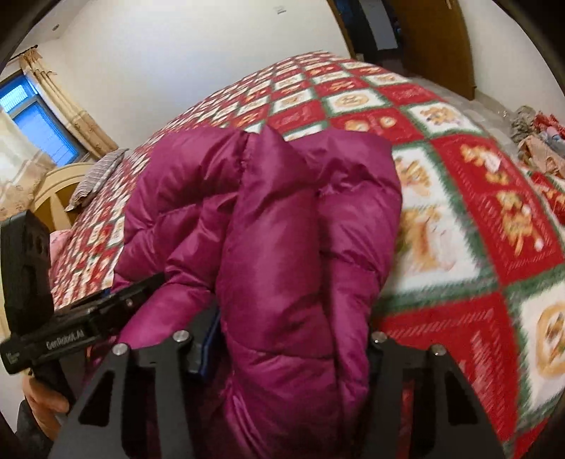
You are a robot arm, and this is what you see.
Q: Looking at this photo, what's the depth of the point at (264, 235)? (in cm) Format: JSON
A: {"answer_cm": 7.7}
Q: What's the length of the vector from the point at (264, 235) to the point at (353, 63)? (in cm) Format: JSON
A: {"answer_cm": 57.1}
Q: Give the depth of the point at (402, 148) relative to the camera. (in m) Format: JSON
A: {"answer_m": 0.153}
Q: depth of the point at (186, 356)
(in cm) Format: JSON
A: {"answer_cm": 6.8}
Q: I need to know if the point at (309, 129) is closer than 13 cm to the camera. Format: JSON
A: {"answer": false}
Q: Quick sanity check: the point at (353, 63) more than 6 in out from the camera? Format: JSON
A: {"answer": true}
